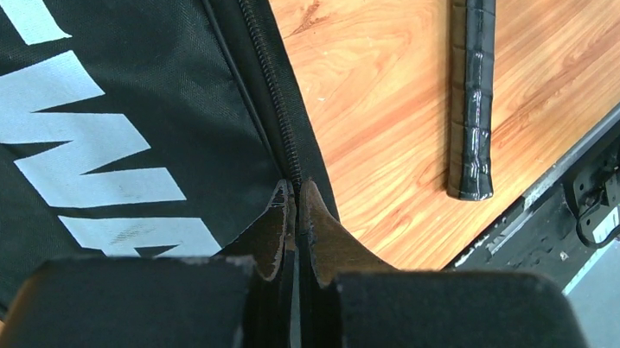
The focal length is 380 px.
Which direction, left or right, should a viewer glance to move from the black racket handle over to the zip @ (260, 46) in this picture? Answer: left
Were the black racket handle and the zip @ (260, 46) swapped, would the camera then see the zip @ (260, 46) to the right or left of the black racket handle? Answer: right
